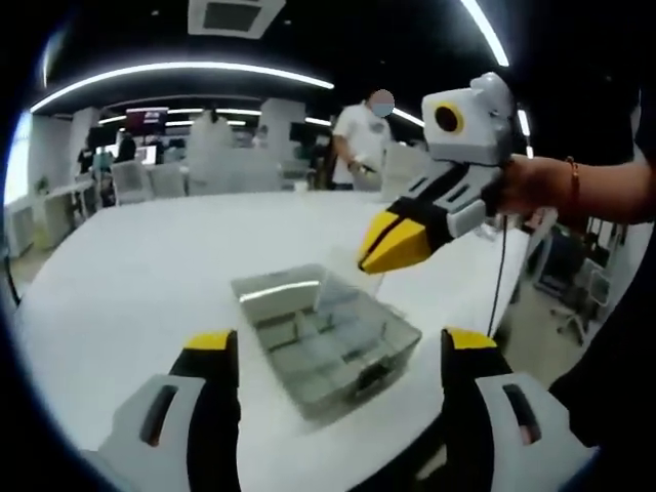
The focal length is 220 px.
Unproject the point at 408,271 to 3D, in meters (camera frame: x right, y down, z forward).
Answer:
(0.165, 0.075, 0.482)

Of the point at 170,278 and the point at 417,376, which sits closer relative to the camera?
the point at 417,376

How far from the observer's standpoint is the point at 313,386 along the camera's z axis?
0.20m

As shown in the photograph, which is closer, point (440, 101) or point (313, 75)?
point (440, 101)

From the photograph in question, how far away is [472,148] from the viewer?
13.8 centimetres

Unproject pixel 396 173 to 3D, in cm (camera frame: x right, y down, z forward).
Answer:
(35.3, -38.9, 123.5)

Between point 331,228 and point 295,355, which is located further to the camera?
point 331,228

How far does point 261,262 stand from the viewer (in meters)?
0.44

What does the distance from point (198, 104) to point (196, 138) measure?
2904 mm

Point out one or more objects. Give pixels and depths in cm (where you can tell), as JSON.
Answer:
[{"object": "white table", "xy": [133, 267]}, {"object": "person", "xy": [359, 138], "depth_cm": 157.3}, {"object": "thin clear divider", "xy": [376, 283]}, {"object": "dual guide fixture", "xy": [349, 381], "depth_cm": 16.1}]

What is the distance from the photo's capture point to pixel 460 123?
0.431ft

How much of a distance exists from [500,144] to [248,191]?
50.31 inches

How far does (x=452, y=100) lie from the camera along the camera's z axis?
0.410 ft

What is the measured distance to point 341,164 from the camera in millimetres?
1607

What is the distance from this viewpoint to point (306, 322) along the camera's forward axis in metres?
0.24

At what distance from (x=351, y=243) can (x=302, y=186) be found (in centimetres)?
59.9

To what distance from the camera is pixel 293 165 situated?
2941mm

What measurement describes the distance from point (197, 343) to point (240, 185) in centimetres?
124.7
